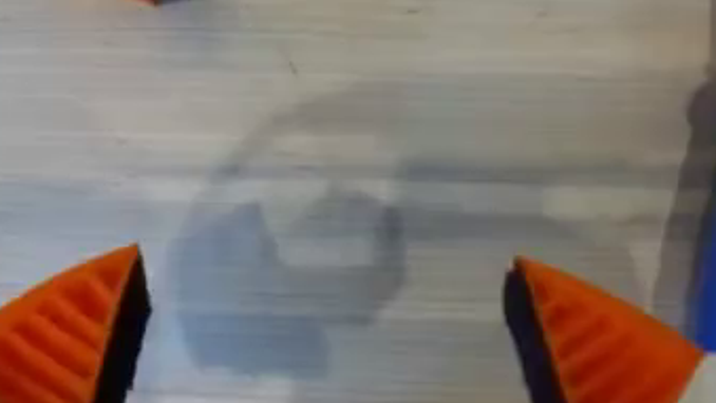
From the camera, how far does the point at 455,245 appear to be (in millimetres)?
324

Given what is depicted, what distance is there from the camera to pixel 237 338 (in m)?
0.321

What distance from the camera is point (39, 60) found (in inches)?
12.09

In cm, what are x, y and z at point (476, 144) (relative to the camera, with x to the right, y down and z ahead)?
(4.8, -2.3, 32.2)

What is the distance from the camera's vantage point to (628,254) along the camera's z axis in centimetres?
32.9

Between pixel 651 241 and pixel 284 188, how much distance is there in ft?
0.508

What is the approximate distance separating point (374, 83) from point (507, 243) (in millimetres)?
86

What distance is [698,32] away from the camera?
0.324 m

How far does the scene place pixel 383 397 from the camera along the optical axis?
1.073 feet

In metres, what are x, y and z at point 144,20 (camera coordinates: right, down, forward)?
(-0.085, -0.073, 0.309)

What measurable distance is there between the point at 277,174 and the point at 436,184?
65 mm

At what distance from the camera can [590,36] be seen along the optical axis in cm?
32.1

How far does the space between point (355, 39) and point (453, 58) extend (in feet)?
0.131

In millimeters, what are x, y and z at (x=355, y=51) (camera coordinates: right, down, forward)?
(-1, -60, 315)

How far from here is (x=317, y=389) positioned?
325mm

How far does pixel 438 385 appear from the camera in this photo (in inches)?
12.92

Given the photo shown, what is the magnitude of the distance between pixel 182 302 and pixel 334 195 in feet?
0.256

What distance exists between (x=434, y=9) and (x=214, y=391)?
182mm
